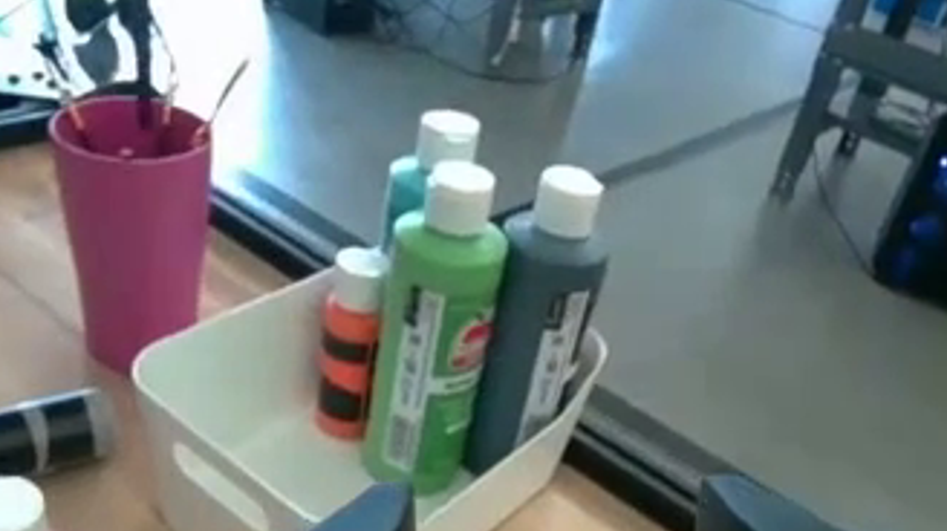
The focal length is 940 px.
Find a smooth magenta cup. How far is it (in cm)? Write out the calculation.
Position in the image: (131, 168)
Edge pixels: (71, 242), (207, 219)
Size in pixels = sqrt((207 - 71)**2 + (242 - 219)**2) = 138 px
Real size ~ 6.7 cm
Distance from the camera = focal length * real size / size in pixels = 940 * 6.7 / 138 = 45.6 cm
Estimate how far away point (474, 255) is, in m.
0.397
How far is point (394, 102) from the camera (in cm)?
312.7
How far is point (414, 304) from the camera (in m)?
0.405
